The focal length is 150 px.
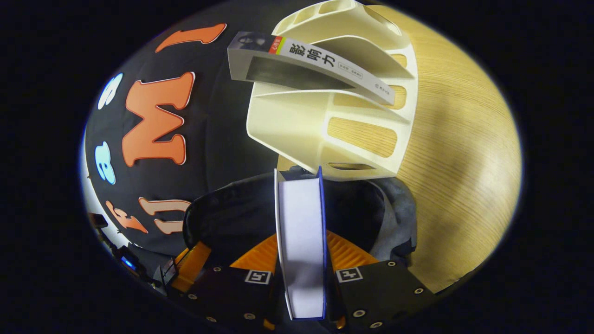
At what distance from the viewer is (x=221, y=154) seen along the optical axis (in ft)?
1.765

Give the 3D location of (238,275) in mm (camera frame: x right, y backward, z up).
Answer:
(-33, -60, -68)

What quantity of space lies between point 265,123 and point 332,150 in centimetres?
15.2

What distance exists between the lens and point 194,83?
1.136 feet

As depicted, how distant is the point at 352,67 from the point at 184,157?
606 mm

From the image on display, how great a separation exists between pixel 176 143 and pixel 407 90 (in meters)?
0.678

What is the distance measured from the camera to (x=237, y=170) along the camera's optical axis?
60.9cm

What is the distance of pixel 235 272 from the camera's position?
6.3cm

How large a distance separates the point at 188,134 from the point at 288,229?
0.552 metres

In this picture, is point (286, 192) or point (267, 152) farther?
point (267, 152)

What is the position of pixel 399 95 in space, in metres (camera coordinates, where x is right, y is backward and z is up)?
(0.162, -0.165, 0.135)

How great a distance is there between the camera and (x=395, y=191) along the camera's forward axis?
183 millimetres

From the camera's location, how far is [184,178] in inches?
19.46

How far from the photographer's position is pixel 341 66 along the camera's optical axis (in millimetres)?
125

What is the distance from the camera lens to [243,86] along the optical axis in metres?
0.446

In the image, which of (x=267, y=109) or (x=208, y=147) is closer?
(x=267, y=109)

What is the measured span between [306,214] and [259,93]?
278 millimetres

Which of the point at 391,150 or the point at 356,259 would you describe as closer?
the point at 356,259

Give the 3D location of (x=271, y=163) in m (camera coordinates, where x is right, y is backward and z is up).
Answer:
(-0.121, -0.682, 0.041)

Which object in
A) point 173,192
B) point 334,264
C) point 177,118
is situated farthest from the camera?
point 173,192

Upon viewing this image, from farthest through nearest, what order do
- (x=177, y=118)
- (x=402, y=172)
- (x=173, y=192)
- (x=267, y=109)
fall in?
(x=173, y=192) → (x=177, y=118) → (x=267, y=109) → (x=402, y=172)

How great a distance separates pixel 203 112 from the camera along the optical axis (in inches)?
16.54
